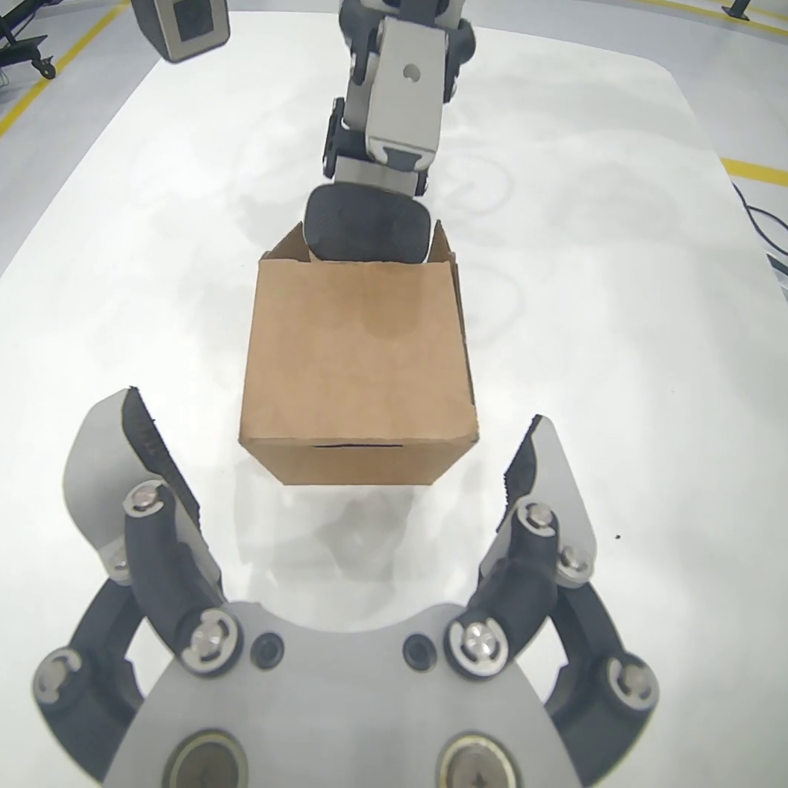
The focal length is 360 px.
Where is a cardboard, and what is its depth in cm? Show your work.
Location: (357, 389)
Endpoints: (248, 355), (467, 354)
Size in pixels = √((467 − 248)² + (355 − 354)²) = 219 px
Actual size ≈ 8.1 cm
Depth = focal length × actual size ÷ size in pixels = 360 × 8.1 ÷ 219 = 13.3 cm
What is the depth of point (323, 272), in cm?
14.5
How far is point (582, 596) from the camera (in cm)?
7.6
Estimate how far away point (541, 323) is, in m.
0.23
